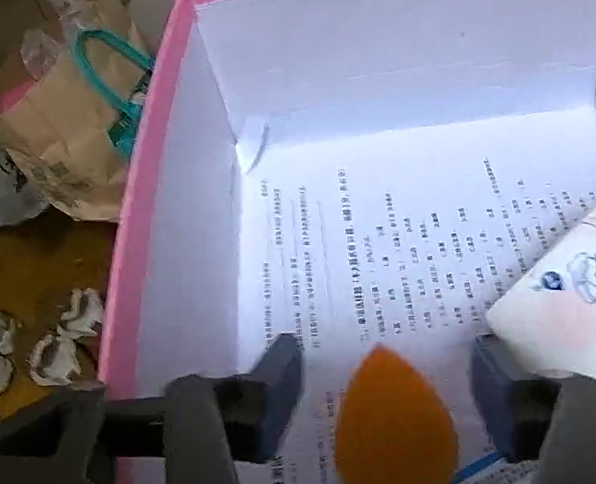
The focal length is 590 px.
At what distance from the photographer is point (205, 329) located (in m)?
0.210

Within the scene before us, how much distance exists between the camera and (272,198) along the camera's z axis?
11.75 inches

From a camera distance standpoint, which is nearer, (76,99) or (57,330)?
(76,99)

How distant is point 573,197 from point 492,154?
48 mm

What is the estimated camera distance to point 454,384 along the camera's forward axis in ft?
0.725

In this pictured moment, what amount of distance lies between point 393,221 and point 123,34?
860mm

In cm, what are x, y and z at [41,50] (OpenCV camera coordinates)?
(-44.4, -31.4, 90.9)

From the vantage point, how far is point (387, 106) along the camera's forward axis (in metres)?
0.294

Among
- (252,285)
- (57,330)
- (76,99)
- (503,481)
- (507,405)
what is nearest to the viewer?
(507,405)

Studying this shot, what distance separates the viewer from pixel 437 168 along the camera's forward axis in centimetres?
28.9

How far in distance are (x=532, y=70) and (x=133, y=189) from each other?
209mm

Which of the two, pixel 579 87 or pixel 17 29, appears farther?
pixel 17 29

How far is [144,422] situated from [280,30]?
20.5 centimetres

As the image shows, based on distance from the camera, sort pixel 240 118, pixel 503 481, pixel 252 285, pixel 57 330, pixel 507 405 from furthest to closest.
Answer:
pixel 57 330 > pixel 240 118 > pixel 252 285 > pixel 503 481 > pixel 507 405

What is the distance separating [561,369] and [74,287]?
3.698ft

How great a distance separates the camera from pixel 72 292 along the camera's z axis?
3.607ft

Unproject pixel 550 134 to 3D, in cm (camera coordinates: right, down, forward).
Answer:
(13.0, -5.6, 28.6)

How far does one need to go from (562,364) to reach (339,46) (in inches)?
7.20

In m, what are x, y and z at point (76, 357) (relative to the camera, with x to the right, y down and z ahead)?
(-0.405, 0.210, 1.017)

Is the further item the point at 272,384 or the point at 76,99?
the point at 76,99

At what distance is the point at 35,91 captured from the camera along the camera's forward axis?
83.0cm

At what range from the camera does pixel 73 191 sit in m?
0.975

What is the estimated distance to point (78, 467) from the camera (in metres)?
0.072
